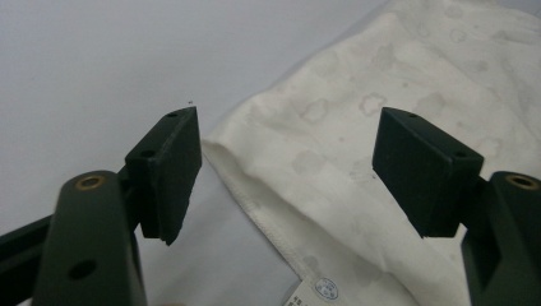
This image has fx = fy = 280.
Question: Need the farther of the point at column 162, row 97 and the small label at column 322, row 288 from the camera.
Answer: The point at column 162, row 97.

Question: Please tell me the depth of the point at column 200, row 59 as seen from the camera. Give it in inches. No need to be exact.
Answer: About 7 in from the camera.

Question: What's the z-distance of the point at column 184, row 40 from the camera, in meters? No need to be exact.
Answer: Looks like 0.18 m.

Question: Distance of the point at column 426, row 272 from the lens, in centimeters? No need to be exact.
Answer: 14 cm from the camera.

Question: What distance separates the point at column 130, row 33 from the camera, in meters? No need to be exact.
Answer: Roughly 0.18 m from the viewpoint.

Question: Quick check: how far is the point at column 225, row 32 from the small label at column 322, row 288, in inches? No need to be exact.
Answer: Close to 7 in.

